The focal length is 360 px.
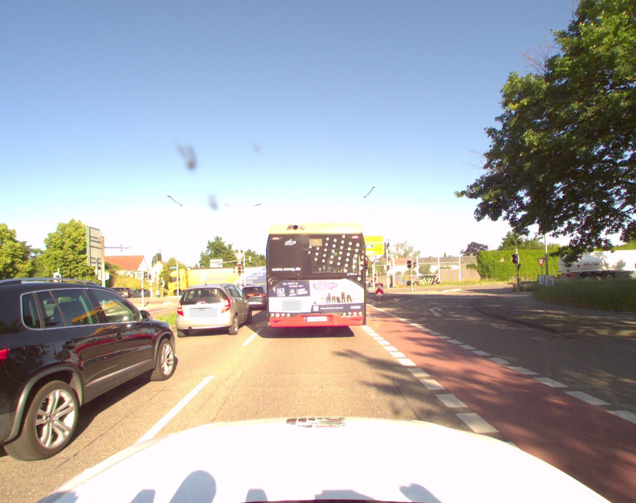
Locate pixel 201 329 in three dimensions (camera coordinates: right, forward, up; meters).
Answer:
(-3.44, 10.43, -2.26)

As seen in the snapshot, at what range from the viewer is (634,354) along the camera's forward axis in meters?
7.24

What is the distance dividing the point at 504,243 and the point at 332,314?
7157cm

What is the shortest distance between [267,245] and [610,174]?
10976 mm

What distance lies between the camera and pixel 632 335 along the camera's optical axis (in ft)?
29.3

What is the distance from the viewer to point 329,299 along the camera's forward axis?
912 cm

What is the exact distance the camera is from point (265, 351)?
7820mm

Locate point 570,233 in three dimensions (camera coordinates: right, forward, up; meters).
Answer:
(10.98, 16.05, 0.75)

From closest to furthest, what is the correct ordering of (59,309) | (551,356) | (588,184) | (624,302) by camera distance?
(59,309)
(551,356)
(588,184)
(624,302)

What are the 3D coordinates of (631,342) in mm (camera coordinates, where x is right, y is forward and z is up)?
(7105, 8201, -2039)

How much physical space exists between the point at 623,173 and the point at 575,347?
799 centimetres

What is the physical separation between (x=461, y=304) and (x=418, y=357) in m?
14.6

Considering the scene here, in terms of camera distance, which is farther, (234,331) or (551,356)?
(234,331)

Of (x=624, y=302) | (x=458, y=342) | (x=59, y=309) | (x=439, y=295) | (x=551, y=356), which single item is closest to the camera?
(x=59, y=309)

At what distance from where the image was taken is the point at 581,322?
34.8 feet

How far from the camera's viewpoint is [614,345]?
26.4 ft

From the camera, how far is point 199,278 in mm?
50311

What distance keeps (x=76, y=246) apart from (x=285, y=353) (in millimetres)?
61893

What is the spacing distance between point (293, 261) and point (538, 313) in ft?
32.3

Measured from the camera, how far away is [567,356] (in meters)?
7.03

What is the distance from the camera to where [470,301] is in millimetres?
22398

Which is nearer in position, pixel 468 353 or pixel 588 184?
pixel 468 353
